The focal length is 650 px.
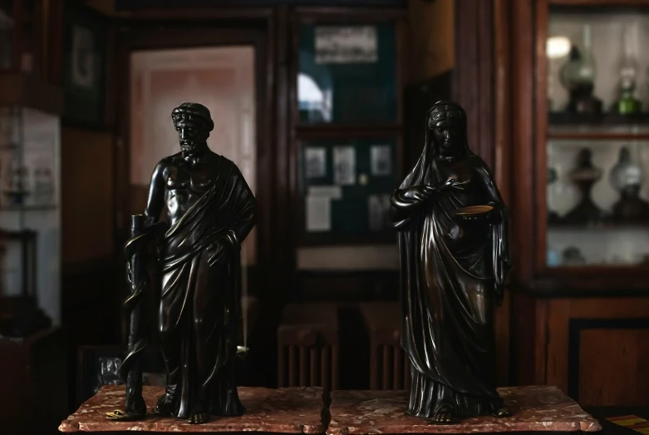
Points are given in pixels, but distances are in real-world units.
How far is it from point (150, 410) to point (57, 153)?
165 centimetres

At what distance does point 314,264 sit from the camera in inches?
153

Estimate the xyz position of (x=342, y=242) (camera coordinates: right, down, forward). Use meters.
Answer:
(0.11, 0.15, 3.90)

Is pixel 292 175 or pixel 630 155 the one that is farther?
pixel 292 175

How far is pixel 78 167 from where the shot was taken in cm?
364

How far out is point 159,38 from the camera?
3920mm

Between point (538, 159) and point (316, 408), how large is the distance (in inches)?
64.4

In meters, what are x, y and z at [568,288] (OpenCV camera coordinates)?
(1.12, 0.32, 2.98)

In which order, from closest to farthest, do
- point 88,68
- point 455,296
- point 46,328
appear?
1. point 455,296
2. point 46,328
3. point 88,68

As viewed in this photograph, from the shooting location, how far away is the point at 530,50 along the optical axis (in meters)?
3.04

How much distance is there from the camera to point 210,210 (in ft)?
6.83

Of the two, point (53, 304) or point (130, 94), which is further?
point (130, 94)

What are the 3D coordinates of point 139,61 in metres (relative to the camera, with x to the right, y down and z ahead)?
(-1.13, -0.95, 3.95)

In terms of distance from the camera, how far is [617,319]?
117 inches

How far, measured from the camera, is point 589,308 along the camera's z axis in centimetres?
299

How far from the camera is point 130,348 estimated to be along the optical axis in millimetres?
2066

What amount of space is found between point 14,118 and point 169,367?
176cm

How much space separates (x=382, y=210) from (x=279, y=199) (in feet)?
2.03

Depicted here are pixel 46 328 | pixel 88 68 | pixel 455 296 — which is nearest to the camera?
pixel 455 296

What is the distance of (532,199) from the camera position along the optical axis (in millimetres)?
3062

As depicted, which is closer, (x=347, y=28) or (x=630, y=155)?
(x=630, y=155)

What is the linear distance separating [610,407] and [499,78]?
61.1 inches

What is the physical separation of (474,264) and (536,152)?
3.79ft
